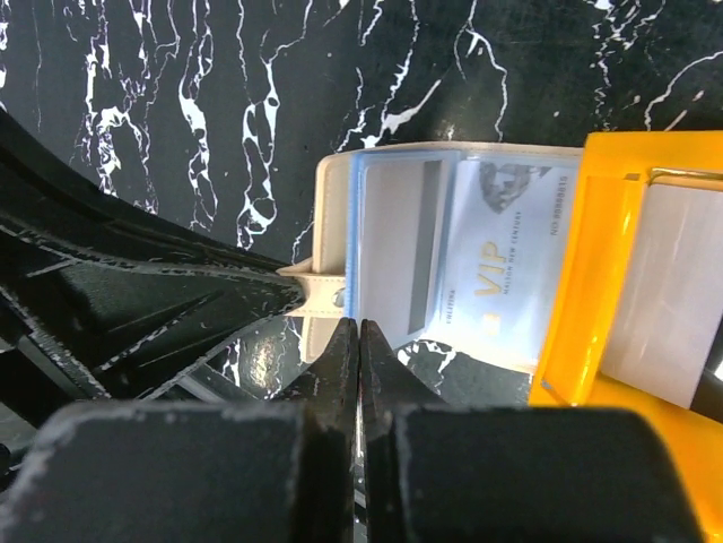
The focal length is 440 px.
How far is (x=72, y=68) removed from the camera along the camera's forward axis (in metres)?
0.319

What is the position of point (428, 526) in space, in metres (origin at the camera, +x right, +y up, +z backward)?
(0.004, -0.017, -0.030)

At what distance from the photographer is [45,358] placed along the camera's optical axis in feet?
0.428

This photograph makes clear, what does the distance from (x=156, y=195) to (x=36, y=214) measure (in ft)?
0.694

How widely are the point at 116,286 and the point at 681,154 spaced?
17.8 cm

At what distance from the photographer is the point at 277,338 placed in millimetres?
297

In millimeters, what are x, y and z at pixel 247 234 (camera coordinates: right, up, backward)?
(-76, 27, -285)

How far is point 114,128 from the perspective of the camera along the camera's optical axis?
31.6 centimetres

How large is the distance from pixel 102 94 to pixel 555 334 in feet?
1.094

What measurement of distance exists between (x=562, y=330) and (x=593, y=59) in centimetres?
11.2

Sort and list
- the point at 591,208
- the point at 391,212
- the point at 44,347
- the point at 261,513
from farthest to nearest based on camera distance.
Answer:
the point at 391,212 > the point at 591,208 > the point at 44,347 > the point at 261,513

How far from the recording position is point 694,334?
0.558 ft

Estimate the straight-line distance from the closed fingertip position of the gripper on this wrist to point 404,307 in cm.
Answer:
6.6

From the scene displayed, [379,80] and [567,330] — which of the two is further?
[379,80]

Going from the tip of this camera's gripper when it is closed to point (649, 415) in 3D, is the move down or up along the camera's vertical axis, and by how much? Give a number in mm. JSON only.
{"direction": "down", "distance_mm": 38}

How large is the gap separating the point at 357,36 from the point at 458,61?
0.054 meters

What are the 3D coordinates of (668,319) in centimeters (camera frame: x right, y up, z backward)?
(12.1, -1.7, -17.6)

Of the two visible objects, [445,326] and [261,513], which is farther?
[445,326]

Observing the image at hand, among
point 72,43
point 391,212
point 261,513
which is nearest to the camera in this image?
point 261,513

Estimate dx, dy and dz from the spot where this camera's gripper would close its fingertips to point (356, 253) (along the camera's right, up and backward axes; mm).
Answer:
(-2, 28, -31)

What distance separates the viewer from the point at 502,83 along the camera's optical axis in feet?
0.645

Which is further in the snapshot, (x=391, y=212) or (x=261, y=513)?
(x=391, y=212)

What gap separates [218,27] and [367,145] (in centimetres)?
11.7

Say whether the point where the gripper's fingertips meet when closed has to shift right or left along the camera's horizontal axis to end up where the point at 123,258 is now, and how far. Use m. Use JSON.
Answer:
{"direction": "left", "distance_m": 0.071}

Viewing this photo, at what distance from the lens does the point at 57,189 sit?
130 mm

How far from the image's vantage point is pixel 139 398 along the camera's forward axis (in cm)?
15.9

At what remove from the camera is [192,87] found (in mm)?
275
